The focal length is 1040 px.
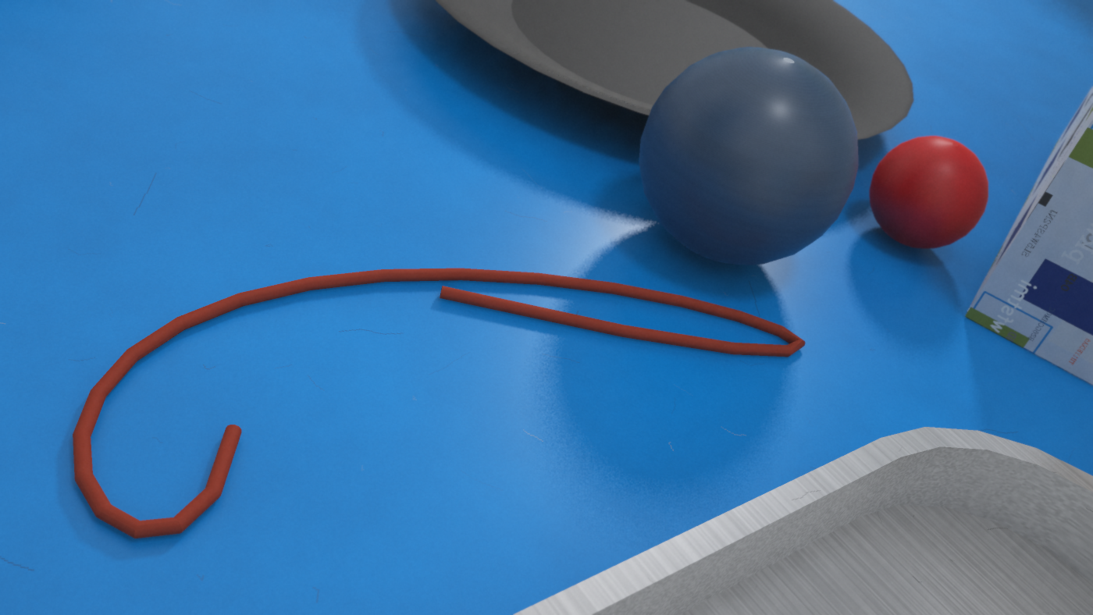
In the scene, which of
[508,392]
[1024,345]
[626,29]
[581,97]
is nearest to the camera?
[508,392]

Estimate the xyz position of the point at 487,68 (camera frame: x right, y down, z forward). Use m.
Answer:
(-0.023, -0.093, 0.402)

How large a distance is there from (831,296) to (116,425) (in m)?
0.219

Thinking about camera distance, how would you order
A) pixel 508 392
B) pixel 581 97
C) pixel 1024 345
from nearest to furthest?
1. pixel 508 392
2. pixel 1024 345
3. pixel 581 97

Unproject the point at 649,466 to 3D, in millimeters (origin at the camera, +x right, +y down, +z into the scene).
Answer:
(25, 39, 254)

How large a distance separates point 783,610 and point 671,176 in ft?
0.431

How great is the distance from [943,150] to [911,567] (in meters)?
0.165

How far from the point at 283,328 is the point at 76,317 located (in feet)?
0.155

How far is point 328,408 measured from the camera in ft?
0.793

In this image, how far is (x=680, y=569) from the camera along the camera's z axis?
19.9 cm

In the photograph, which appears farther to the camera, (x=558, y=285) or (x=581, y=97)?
(x=581, y=97)

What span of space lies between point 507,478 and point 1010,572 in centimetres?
12.5

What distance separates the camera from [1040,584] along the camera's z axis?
9.93 inches

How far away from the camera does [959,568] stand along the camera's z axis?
0.250 m

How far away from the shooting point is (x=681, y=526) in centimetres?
24.1

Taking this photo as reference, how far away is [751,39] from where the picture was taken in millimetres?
488

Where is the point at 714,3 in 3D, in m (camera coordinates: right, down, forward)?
(0.082, -0.149, 0.507)

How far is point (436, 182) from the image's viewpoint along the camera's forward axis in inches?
12.96

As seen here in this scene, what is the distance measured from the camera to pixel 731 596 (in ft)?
0.738

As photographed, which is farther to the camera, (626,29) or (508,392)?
(626,29)

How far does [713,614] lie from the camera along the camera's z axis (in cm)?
22.0

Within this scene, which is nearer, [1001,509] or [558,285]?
[1001,509]

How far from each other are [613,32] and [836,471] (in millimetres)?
272
